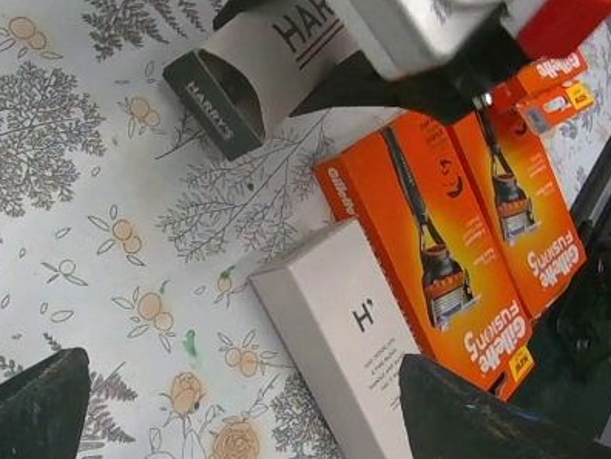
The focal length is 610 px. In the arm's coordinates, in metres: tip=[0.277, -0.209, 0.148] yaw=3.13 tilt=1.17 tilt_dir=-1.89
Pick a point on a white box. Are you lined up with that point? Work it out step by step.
White box: at (327, 299)
Going straight down, the gripper lands at: (66, 384)
Error right in the picture ≈ 0.115 m
Error up in the picture ≈ 0.043 m
Picture right, in the arm's axes = (cos(yaw), sin(yaw)) = (cos(3.13), sin(3.13)) = (-1.000, 0.012)
Picture up, in the arm's axes = (-sin(yaw), cos(yaw)) = (-0.012, -1.000)
Move = error right × picture right + error up × picture up = 0.115 × (-1.000, 0.012) + 0.043 × (-0.012, -1.000) = (-0.116, -0.042) m
Target = tip + move = (0.277, -0.209) + (-0.116, -0.042) = (0.161, -0.251) m
Length of the move = √((-0.116)² + (-0.042)²) = 0.123 m
Lined up (within 0.02 m)? 0.123 ≥ 0.02, so no
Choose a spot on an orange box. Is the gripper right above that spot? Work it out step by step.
Orange box: at (426, 229)
Going straight down, the gripper lands at: (66, 384)
Error right in the picture ≈ 0.204 m
Error up in the picture ≈ 0.097 m
Picture right, in the arm's axes = (cos(yaw), sin(yaw)) = (cos(3.13), sin(3.13)) = (-1.000, 0.012)
Picture up, in the arm's axes = (-sin(yaw), cos(yaw)) = (-0.012, -1.000)
Move = error right × picture right + error up × picture up = 0.204 × (-1.000, 0.012) + 0.097 × (-0.012, -1.000) = (-0.205, -0.095) m
Target = tip + move = (0.277, -0.209) + (-0.205, -0.095) = (0.072, -0.304) m
Length of the move = √((-0.205)² + (-0.095)²) = 0.226 m
Lined up (within 0.02 m)? 0.226 ≥ 0.02, so no
